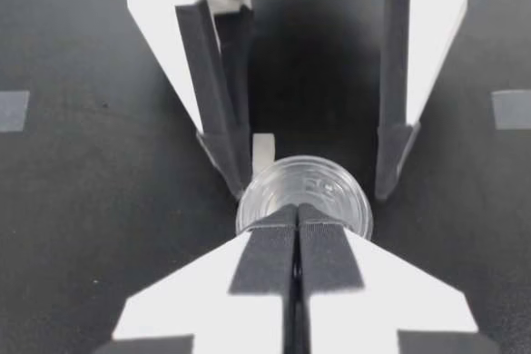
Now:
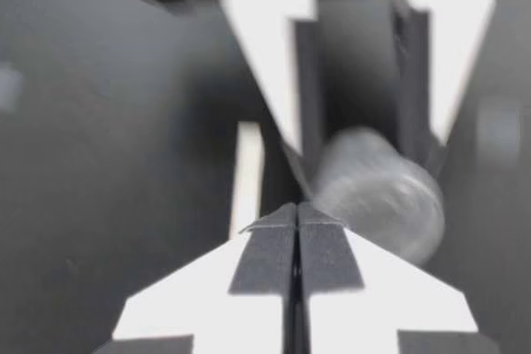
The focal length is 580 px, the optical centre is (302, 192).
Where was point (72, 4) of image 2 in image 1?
[68, 12]
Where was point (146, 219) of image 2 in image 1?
[164, 229]
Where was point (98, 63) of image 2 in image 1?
[100, 72]
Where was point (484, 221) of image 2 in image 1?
[506, 201]
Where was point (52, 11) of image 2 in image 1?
[48, 22]
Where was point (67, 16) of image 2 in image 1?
[64, 26]
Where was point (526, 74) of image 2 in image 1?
out of view
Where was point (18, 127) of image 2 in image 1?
[29, 147]
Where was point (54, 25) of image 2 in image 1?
[53, 37]
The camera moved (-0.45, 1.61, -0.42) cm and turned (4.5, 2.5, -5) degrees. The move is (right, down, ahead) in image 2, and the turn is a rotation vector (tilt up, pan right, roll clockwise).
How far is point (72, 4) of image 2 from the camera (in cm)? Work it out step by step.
Same point in image 1: (68, 12)
Lens distortion: small
Without the rotation = (68, 12) rotated by (-4.5, -2.5, 5) degrees = (58, 38)
Disparity in y = 38 - 4 = 34 px
Pixels from centre = 38 - 192 = -154 px
Depth = (focal length * move down - pixels from centre * move ahead) / disparity = (580 * 1.61 - (-154) * (-0.42)) / 34 = (933.8 - 64.68) / 34 = 869.12 / 34 = 25.6 cm
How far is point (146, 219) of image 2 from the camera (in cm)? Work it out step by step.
Same point in image 1: (164, 229)
Lens distortion: small
Without the rotation = (164, 229) rotated by (-4.5, -2.5, 5) degrees = (131, 262)
Disparity in y = 262 - 219 = 43 px
Pixels from centre = 262 - 192 = 70 px
Depth = (focal length * move down - pixels from centre * move ahead) / disparity = (580 * 1.61 - 70 * (-0.42)) / 43 = (933.8 - (-29.4)) / 43 = 963.2 / 43 = 22.4 cm
